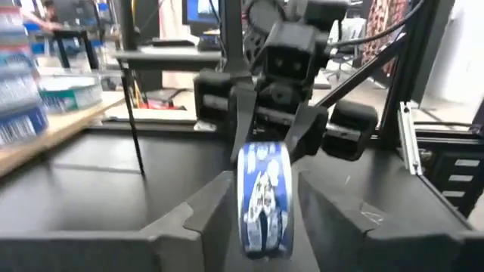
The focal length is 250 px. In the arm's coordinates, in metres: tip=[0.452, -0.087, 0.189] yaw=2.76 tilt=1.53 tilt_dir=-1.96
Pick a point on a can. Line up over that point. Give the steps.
Can: at (264, 198)
Where the gripper would land: (266, 181)
Error right in the picture ≈ -0.002 m
Error up in the picture ≈ -0.005 m
Picture right, in the arm's axes = (cos(yaw), sin(yaw)) = (cos(2.76), sin(2.76)) = (-0.928, 0.372)
Picture up, in the arm's axes = (-sin(yaw), cos(yaw)) = (-0.372, -0.928)
Move = error right × picture right + error up × picture up = -0.002 × (-0.928, 0.372) + (-0.005) × (-0.372, -0.928) = (0.004, 0.004) m
Goal = tip + move = (0.452, -0.087) + (0.004, 0.004) = (0.456, -0.083) m
Length of the move = √(0.004² + 0.004²) = 0.006 m
Lined up before moving (within 0.02 m)? 0.006 < 0.02, so yes
